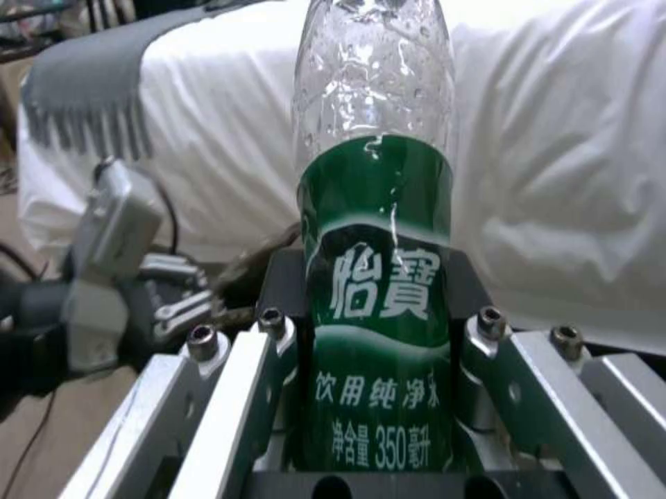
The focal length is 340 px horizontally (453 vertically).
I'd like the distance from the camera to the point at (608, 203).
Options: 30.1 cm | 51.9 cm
30.1 cm
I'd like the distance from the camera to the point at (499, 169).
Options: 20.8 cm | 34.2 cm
34.2 cm
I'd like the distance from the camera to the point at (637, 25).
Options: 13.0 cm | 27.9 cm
27.9 cm
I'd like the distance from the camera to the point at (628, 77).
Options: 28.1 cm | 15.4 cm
28.1 cm
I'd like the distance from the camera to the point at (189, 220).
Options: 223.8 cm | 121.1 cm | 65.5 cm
65.5 cm
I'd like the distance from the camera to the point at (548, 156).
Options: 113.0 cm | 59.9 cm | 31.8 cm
31.8 cm
